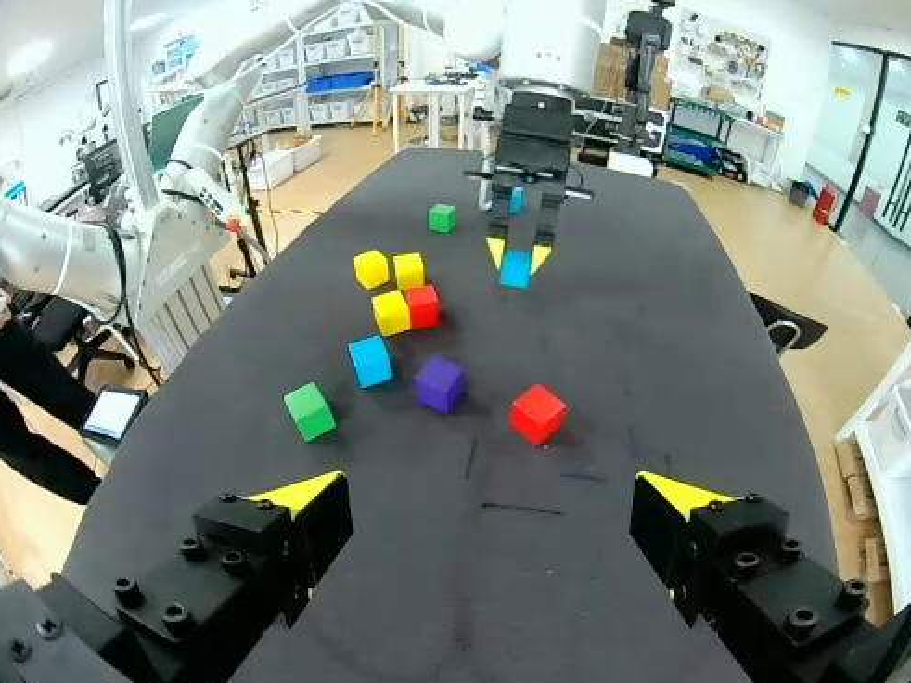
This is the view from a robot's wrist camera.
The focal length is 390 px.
Q: The red cube at (x=537, y=414) width?
A: 4.0cm
